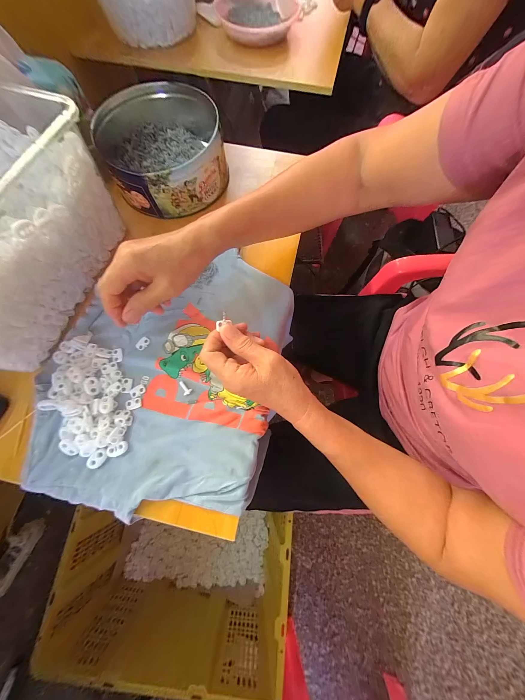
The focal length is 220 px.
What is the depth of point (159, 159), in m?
0.332
